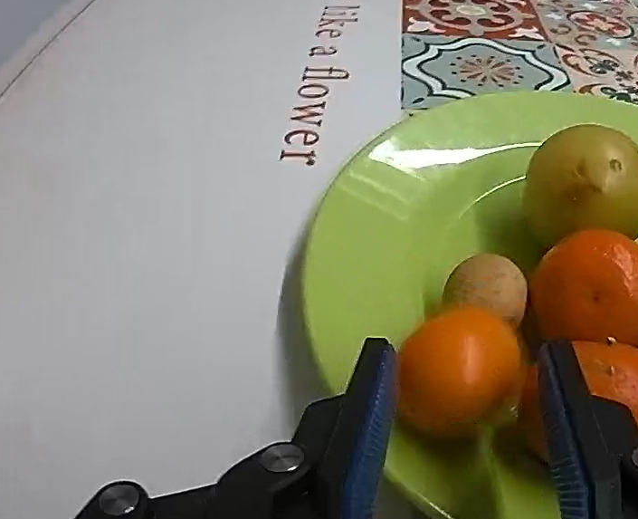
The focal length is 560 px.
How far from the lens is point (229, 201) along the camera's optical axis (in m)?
0.234

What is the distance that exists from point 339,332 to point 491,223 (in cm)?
8.2

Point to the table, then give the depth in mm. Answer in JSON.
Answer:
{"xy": [112, 178], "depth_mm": 250}

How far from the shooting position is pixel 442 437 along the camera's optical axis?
0.457 feet

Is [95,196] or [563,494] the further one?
[95,196]

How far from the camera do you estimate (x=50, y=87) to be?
31.9 centimetres

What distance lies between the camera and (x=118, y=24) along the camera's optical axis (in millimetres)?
375

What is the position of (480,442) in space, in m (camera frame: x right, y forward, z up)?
(0.041, 0.139, -0.050)

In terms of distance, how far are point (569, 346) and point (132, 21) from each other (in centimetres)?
38.8

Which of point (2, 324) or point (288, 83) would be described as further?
point (288, 83)

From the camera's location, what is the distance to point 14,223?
9.25 inches

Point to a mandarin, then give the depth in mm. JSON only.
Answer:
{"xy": [462, 382], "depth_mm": 118}

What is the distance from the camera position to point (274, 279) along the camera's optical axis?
20.3 cm

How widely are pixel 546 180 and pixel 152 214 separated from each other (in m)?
0.159

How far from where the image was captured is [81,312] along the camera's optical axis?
7.84 inches

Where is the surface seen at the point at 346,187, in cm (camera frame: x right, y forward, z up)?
(1.0, 20.1, 2.6)

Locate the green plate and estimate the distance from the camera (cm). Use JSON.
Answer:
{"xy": [375, 224], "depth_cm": 19.3}

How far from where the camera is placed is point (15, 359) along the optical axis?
0.186 m

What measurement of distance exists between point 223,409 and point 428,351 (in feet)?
0.254

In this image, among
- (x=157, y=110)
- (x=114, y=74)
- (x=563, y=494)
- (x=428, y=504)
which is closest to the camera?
(x=563, y=494)
